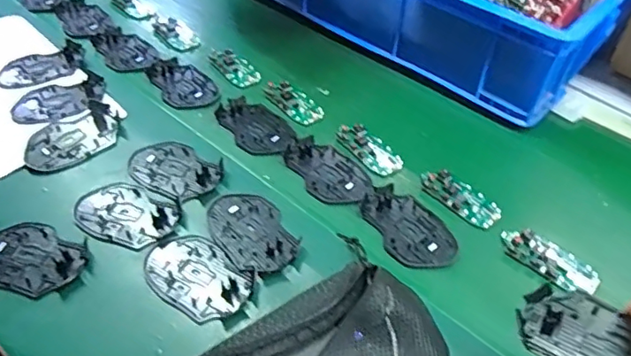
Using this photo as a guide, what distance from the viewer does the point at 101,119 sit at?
66.3 cm

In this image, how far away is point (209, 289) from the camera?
50.9 cm

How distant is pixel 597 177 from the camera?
28.37 inches

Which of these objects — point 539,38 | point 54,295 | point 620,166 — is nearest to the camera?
point 54,295

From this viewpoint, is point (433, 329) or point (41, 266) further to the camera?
point (41, 266)

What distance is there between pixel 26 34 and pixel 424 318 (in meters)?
0.71

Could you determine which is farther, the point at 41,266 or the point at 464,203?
the point at 464,203

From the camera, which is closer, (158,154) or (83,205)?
(83,205)

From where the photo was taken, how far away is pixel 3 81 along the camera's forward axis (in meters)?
0.71

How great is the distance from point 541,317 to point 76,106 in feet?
1.91

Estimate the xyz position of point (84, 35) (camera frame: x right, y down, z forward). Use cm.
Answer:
(-35.6, -21.8, 81.4)

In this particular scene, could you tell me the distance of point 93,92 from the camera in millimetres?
692

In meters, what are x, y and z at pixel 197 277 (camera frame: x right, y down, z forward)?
(-0.116, 0.097, 0.518)

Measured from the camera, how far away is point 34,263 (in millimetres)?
522

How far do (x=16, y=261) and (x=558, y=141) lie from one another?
0.68 m

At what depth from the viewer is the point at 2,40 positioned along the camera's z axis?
30.35 inches

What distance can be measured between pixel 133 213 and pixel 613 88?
2.216ft

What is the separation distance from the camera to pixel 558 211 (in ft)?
2.43

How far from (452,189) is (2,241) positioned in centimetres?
48.4

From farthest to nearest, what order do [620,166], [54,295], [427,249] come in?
[620,166] → [427,249] → [54,295]

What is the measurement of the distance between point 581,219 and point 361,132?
0.34 m

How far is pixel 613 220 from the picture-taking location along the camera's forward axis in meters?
0.72

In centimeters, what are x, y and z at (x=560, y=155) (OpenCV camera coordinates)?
(34.0, -3.1, 73.2)
